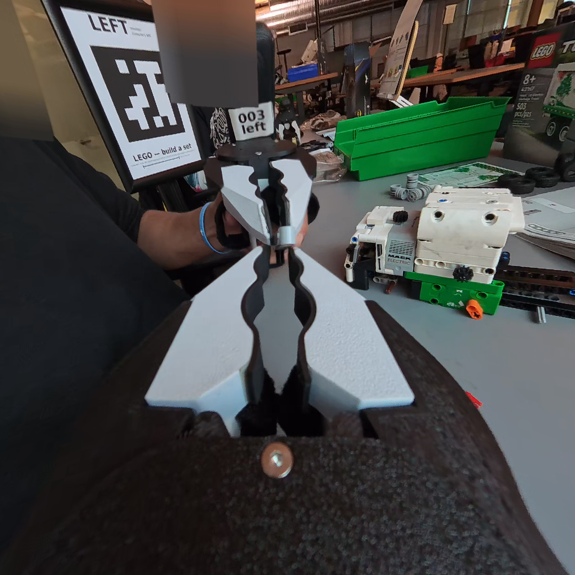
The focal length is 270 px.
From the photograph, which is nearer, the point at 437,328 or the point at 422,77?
the point at 437,328

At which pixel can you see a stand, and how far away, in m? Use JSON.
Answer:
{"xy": [130, 98], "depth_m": 0.496}

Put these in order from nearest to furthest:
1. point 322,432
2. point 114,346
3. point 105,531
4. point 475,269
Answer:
point 105,531 → point 322,432 → point 475,269 → point 114,346

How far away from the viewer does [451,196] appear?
219mm

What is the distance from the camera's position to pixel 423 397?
0.066m

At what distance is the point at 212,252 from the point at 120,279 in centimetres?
13.0

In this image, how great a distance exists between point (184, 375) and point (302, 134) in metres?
1.676

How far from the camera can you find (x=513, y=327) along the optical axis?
0.702 ft

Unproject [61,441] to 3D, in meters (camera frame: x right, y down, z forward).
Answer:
(-0.154, 0.104, 0.181)

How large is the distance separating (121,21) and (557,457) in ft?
2.605

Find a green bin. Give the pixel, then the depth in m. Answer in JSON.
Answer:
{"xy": [410, 139], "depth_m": 0.514}

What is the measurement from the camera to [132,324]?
0.860 ft

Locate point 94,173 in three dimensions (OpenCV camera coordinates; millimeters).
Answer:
(-255, -151, 337)

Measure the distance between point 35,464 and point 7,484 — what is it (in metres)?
0.013

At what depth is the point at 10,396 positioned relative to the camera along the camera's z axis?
0.546ft

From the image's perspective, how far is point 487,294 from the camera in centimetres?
21.7

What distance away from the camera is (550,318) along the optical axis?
0.215 m

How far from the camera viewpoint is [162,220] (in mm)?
372

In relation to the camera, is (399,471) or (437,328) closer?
(399,471)
